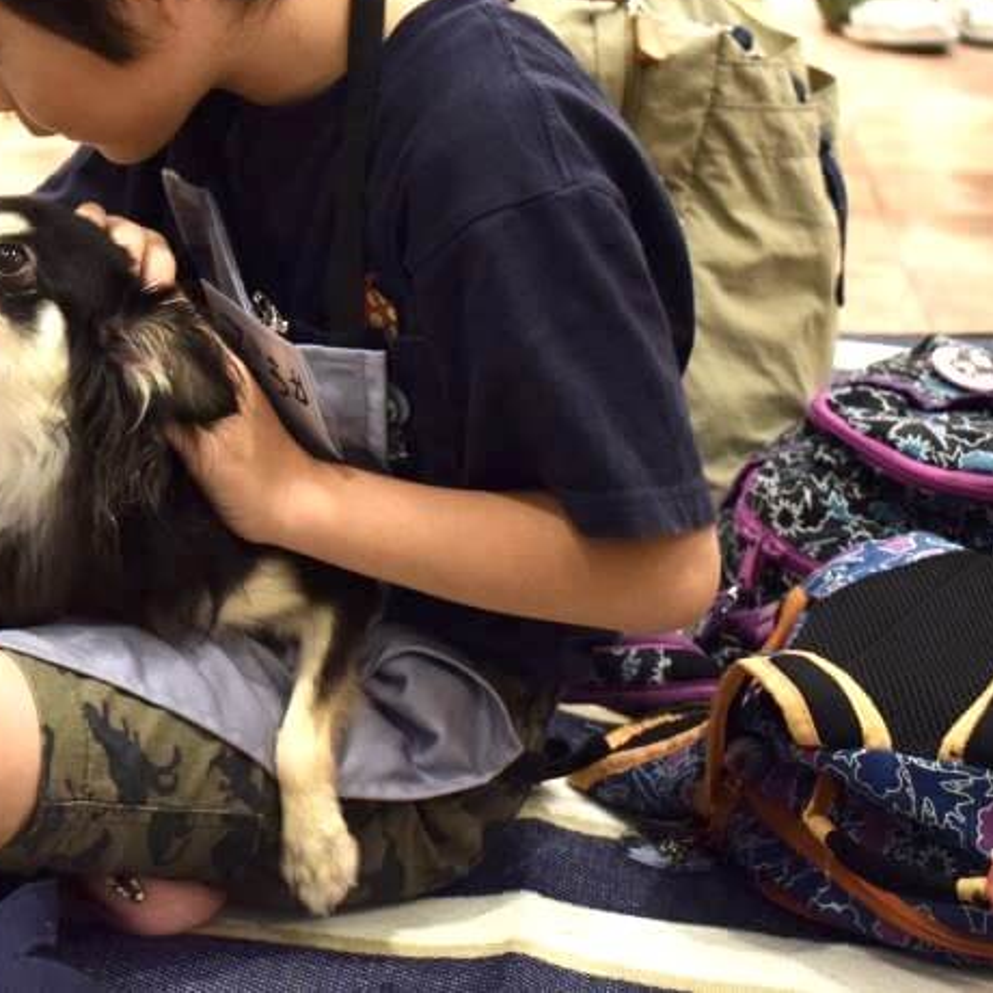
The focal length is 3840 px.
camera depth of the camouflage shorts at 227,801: 160.0 cm.
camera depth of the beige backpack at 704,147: 199.8 cm.
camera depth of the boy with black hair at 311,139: 160.0 cm.
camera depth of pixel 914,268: 261.3 cm.
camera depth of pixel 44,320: 157.4 cm.
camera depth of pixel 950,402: 181.5 cm.
